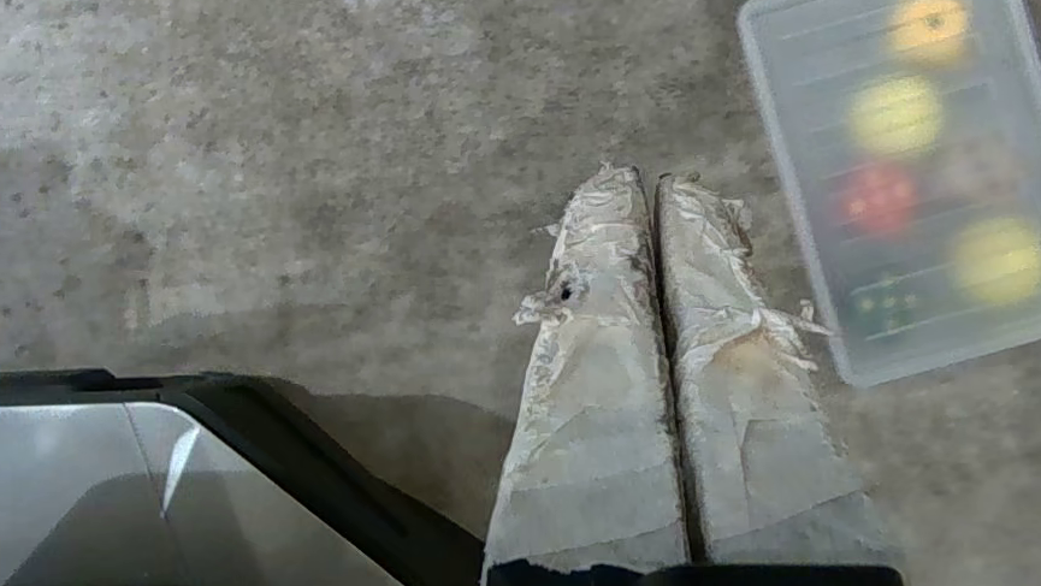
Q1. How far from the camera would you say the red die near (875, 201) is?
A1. roughly 21.4 inches

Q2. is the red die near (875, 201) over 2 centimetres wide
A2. yes

